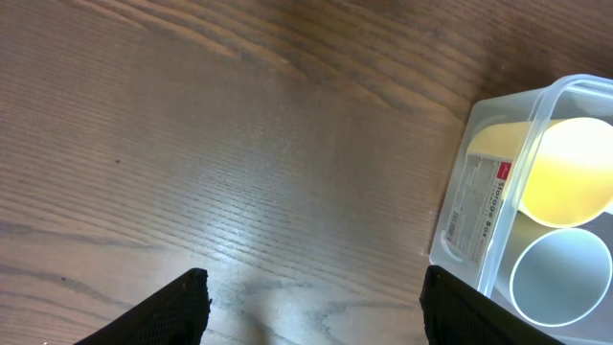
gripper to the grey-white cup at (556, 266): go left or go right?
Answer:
right
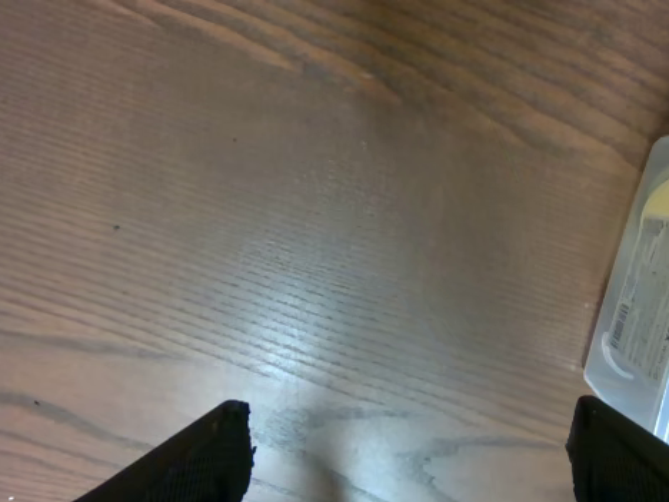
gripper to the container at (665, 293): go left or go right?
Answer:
right
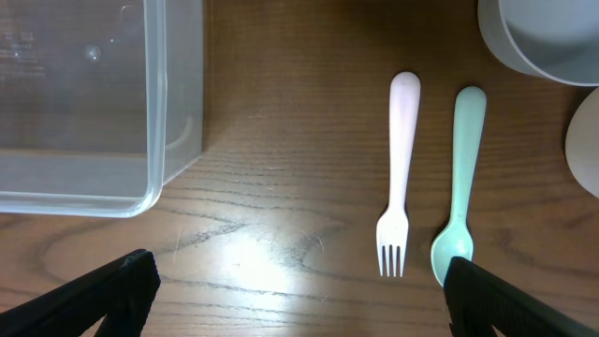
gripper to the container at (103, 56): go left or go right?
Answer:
left
